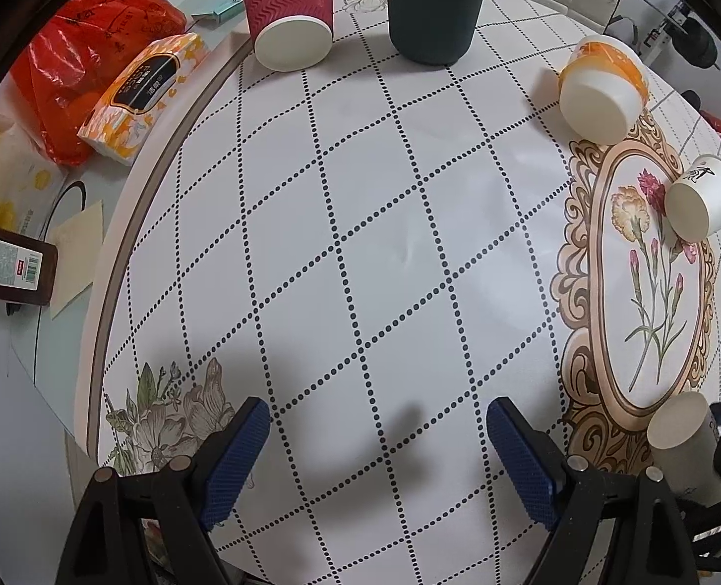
<question>Any idea how far point (540, 106) is from point (289, 150), in centimeters?</question>
<answer>19.8 centimeters.</answer>
<question>Along the viewing direction, how far away is point (581, 374), in centimeters?</question>
<answer>15.0 centimeters.</answer>
<question>Relative to the camera, is point (289, 150) nearer than point (524, 363)? Reply YES or NO.</question>
<answer>NO.</answer>
<question>please estimate depth for point (310, 152)
(in centimeters)</question>
<answer>18.9 centimeters.</answer>
<question>If I'm looking through this camera, how far away is point (420, 116), in centimeters?</question>
<answer>18.6 centimeters.</answer>
